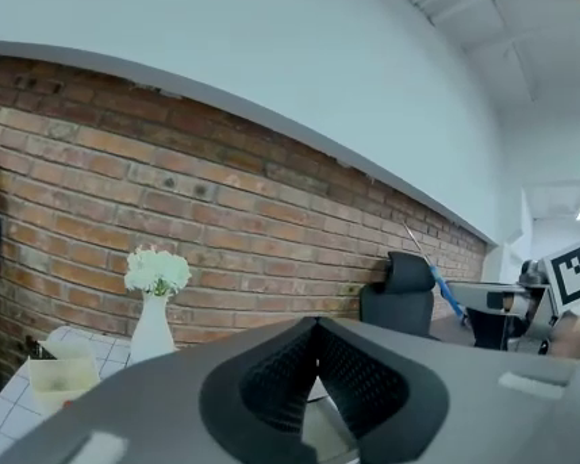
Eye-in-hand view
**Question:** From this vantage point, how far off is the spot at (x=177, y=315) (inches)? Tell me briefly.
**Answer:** 20.7 inches.

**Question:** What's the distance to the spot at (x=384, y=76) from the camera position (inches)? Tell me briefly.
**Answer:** Roughly 23.9 inches from the viewpoint.

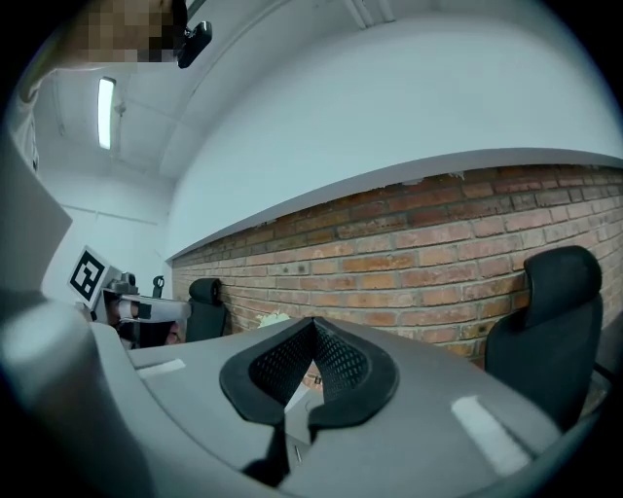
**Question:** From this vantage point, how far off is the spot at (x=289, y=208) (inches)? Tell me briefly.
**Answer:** 21.0 inches.

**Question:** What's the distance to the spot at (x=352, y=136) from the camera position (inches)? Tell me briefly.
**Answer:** Roughly 14.4 inches from the viewpoint.

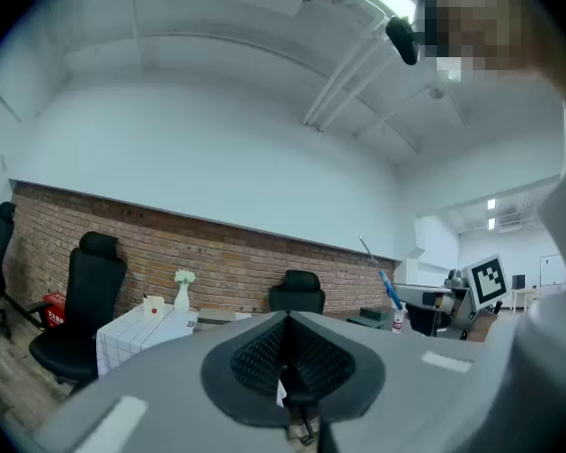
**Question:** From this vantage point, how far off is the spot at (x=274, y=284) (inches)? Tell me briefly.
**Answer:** 47.9 inches.

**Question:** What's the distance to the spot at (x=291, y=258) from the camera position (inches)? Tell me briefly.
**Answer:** Roughly 52.2 inches from the viewpoint.

